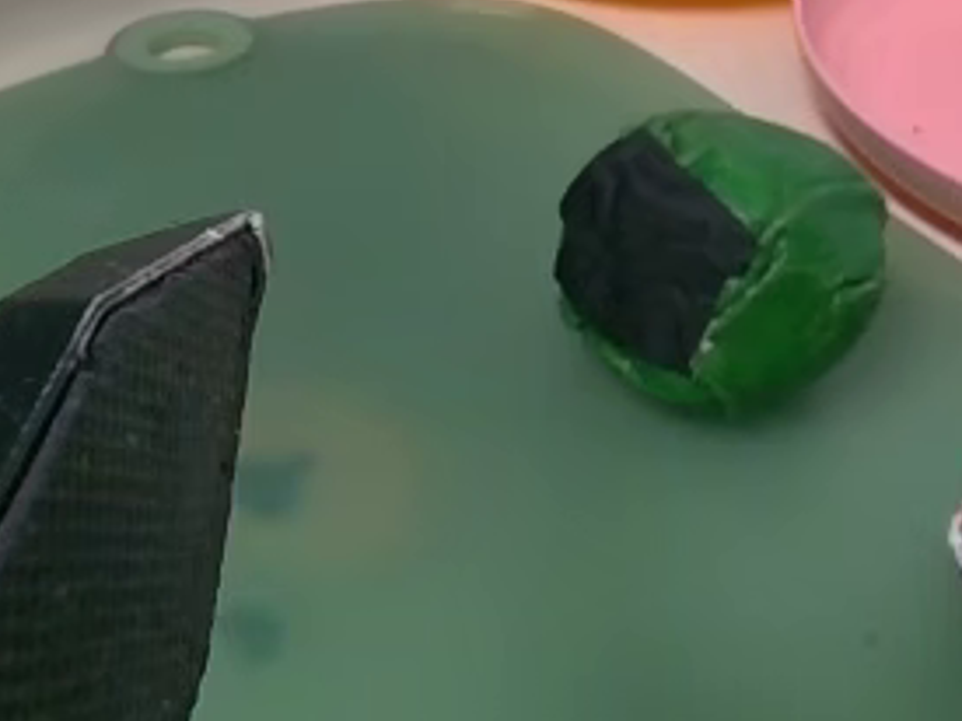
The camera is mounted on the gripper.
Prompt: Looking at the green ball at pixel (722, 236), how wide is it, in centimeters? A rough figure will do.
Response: about 6 cm

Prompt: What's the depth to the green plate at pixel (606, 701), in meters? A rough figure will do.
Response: about 0.21 m

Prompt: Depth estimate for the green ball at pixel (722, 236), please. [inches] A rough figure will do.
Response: about 9 in

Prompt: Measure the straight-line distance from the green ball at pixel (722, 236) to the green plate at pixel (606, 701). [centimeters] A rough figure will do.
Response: about 8 cm

